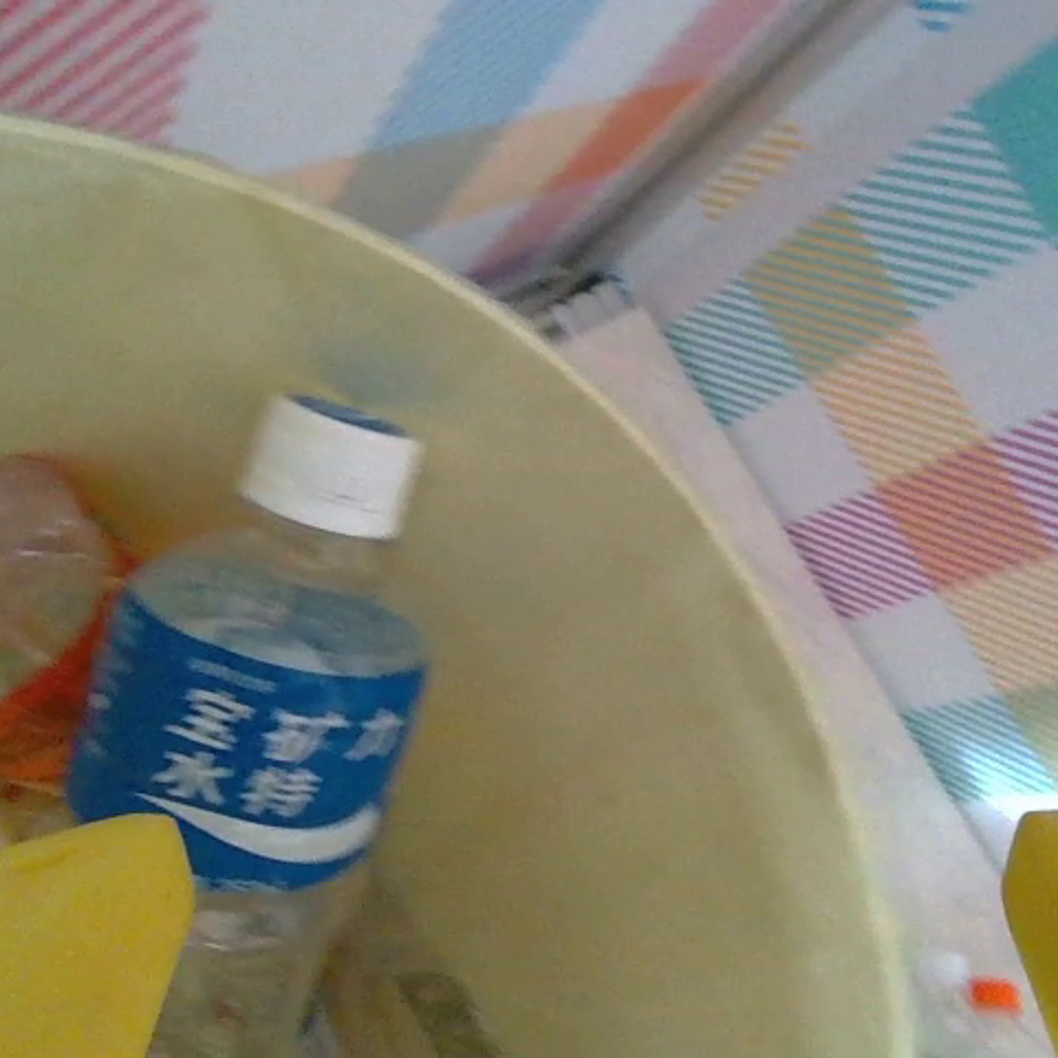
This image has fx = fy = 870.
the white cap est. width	3.0cm
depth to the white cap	16.1cm
